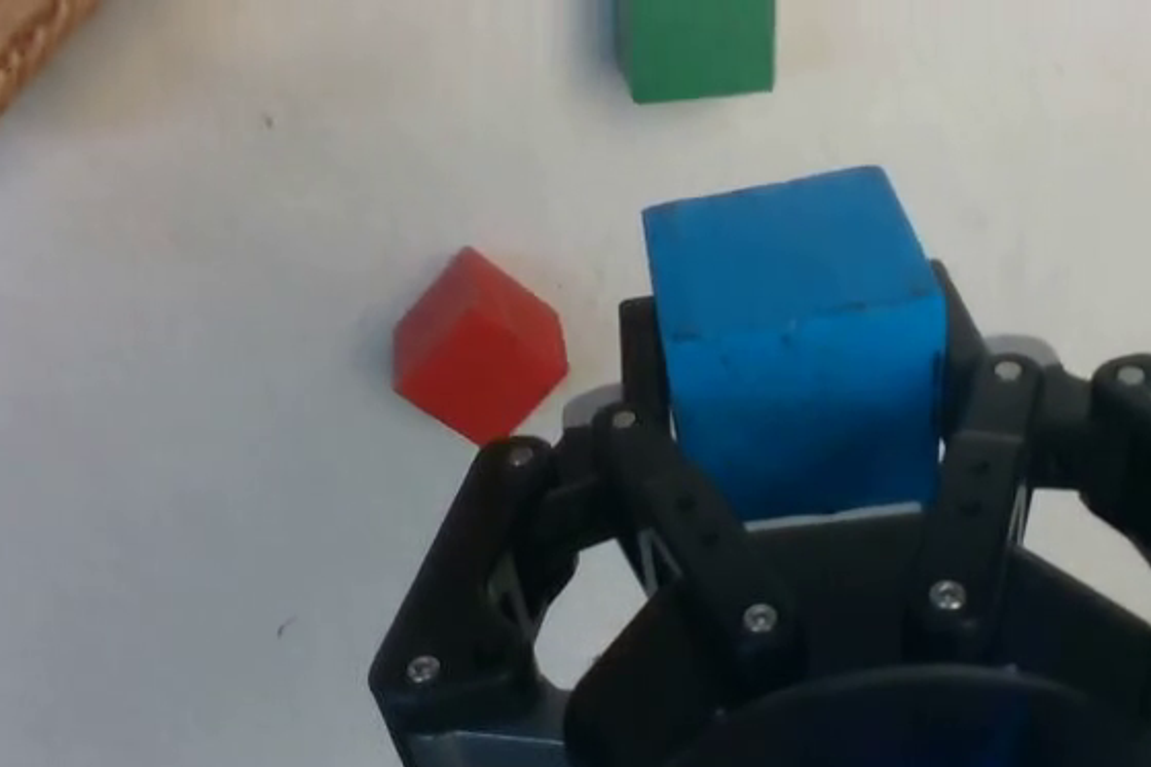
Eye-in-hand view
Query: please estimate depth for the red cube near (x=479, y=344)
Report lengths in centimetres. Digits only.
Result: 46.9
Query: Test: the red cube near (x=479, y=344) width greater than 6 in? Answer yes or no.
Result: No.
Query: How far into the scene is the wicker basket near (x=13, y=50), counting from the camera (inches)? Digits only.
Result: 14.6
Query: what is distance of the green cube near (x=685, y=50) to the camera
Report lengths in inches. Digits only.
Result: 16.3
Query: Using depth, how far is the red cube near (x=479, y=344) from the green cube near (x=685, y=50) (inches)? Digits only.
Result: 5.1
